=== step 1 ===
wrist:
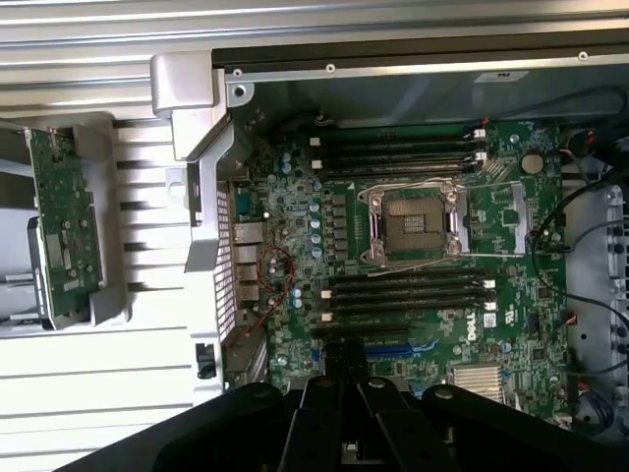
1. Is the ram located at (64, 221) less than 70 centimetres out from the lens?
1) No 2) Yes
2) Yes
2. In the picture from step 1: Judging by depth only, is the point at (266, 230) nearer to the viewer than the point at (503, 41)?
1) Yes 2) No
2) No
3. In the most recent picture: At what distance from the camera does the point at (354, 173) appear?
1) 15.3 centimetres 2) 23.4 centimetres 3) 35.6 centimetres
3) 35.6 centimetres
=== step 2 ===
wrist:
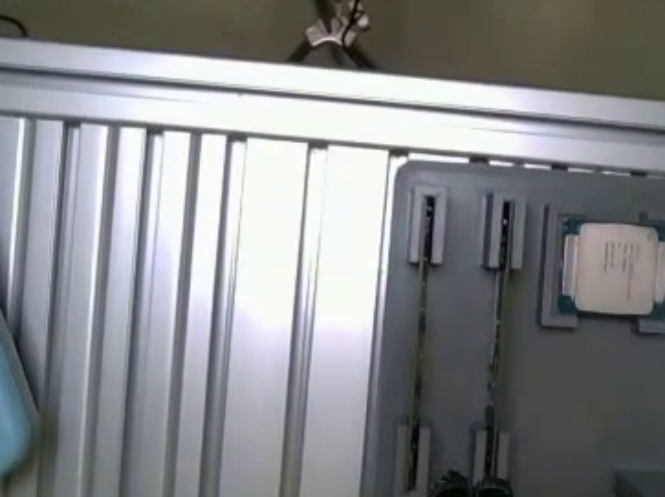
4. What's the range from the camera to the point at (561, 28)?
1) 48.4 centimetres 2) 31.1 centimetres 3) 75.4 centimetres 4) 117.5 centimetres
4) 117.5 centimetres
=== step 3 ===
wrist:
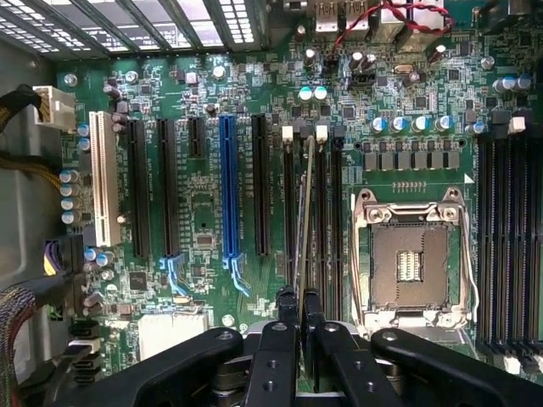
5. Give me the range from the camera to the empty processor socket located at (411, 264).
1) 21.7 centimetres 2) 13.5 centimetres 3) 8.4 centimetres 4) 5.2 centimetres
1) 21.7 centimetres
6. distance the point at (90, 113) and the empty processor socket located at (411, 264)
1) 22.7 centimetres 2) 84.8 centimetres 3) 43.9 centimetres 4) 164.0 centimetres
1) 22.7 centimetres
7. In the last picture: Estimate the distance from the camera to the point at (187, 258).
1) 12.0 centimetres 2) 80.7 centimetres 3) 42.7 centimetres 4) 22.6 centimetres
4) 22.6 centimetres
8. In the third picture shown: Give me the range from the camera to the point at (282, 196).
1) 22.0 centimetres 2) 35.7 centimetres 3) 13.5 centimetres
1) 22.0 centimetres
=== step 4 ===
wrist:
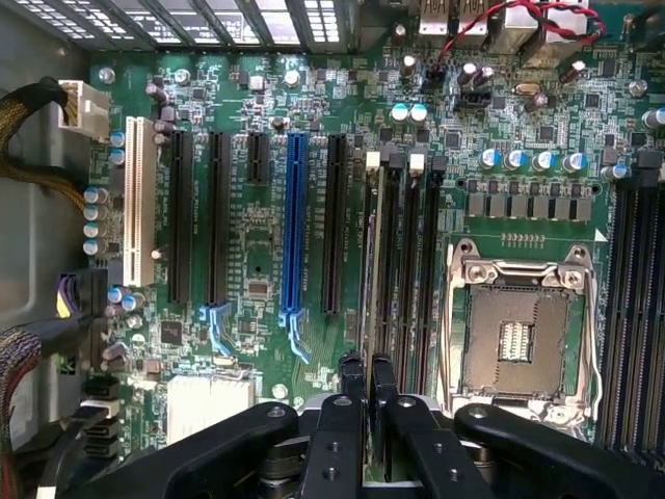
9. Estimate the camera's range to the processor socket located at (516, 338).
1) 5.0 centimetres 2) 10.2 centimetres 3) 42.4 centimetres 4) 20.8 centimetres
4) 20.8 centimetres
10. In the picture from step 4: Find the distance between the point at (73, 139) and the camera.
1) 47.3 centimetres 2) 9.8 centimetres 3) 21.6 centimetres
3) 21.6 centimetres
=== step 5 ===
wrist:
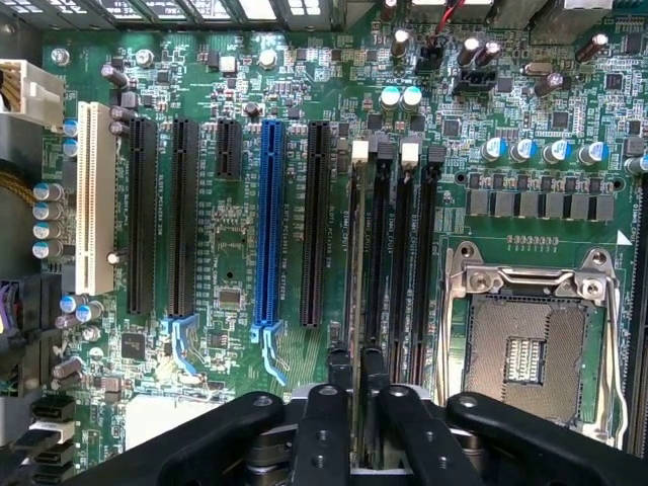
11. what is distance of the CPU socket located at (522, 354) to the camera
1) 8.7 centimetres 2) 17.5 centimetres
2) 17.5 centimetres
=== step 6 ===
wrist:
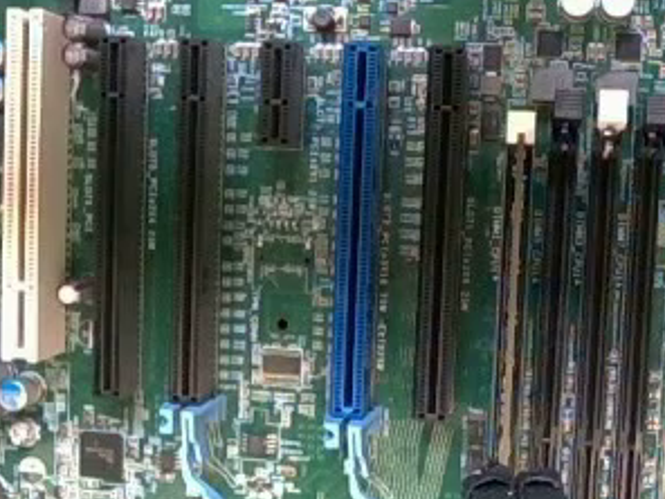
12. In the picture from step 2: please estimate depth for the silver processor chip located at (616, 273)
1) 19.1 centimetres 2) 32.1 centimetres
2) 32.1 centimetres
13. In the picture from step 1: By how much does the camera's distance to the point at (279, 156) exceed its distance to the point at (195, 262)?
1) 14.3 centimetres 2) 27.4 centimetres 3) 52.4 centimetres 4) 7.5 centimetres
1) 14.3 centimetres
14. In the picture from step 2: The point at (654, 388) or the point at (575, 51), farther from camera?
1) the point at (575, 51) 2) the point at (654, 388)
1) the point at (575, 51)
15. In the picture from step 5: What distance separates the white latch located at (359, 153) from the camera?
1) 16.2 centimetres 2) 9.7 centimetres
1) 16.2 centimetres
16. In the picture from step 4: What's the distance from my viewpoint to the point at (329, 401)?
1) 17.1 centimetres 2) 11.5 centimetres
2) 11.5 centimetres
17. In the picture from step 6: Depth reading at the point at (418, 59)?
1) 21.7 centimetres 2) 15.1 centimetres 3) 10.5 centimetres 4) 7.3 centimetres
1) 21.7 centimetres
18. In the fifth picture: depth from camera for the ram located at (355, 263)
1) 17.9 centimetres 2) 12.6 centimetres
1) 17.9 centimetres
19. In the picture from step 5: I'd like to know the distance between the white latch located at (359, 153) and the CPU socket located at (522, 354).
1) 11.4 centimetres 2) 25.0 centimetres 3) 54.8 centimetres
1) 11.4 centimetres
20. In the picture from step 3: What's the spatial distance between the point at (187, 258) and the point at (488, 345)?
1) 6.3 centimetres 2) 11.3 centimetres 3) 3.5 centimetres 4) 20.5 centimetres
4) 20.5 centimetres
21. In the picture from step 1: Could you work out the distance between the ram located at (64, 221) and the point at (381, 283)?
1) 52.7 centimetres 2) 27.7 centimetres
2) 27.7 centimetres
